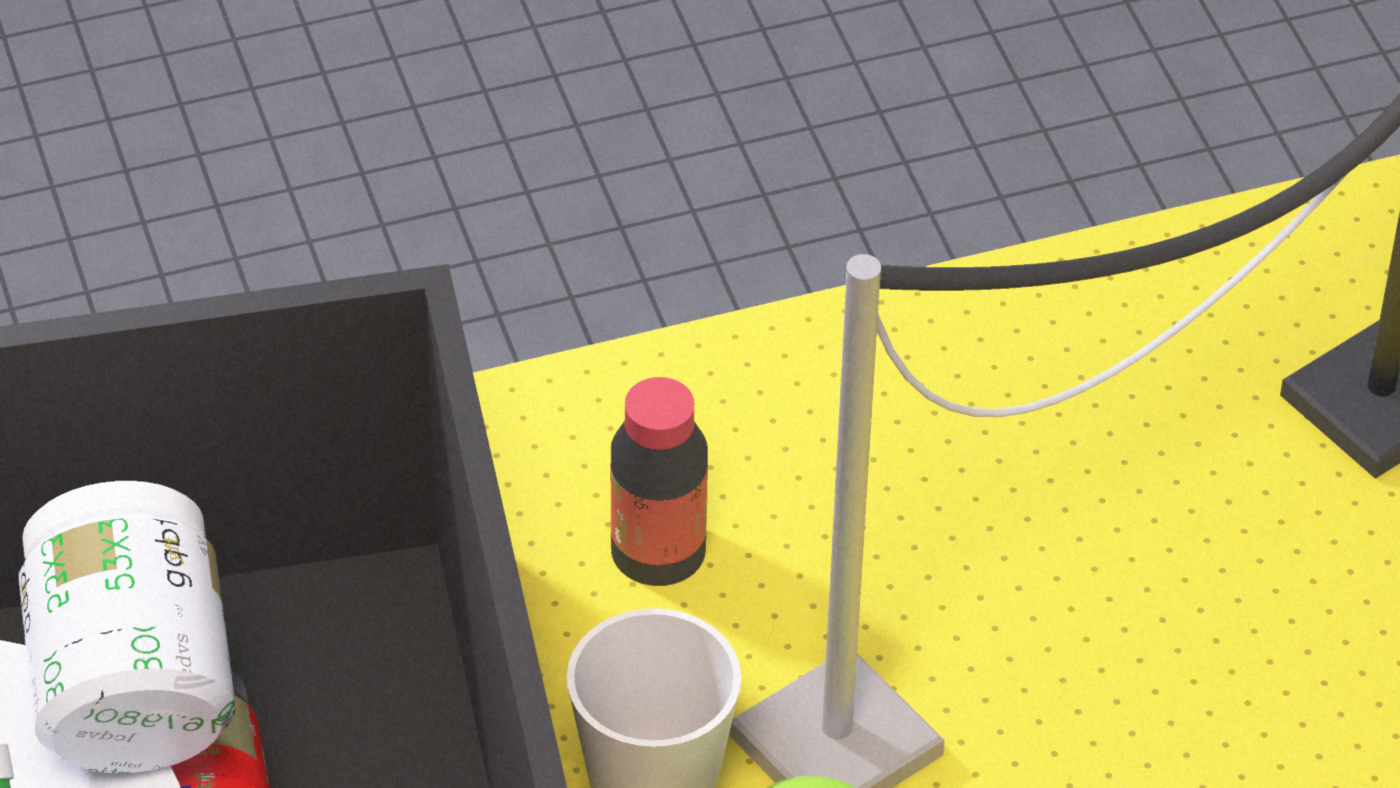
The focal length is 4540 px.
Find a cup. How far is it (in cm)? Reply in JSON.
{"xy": [653, 699], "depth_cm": 191.4}
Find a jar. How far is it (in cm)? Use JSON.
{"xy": [124, 628], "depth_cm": 175.0}
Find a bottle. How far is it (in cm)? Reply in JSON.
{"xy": [658, 485], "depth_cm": 194.7}
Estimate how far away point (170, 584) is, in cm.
176.7
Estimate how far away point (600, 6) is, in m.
3.406
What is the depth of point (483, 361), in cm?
316.9
